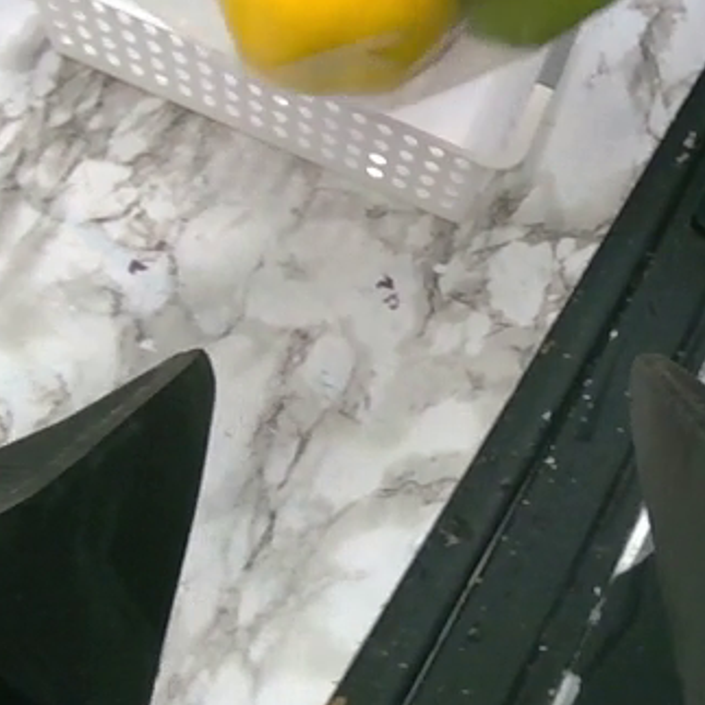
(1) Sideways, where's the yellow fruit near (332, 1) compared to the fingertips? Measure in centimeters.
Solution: 2.9 centimeters left
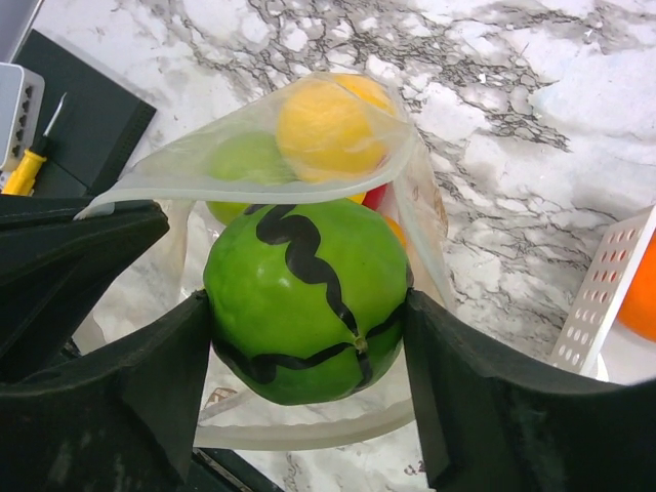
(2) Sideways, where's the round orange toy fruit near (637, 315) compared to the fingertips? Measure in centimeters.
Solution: 20.0 centimeters right
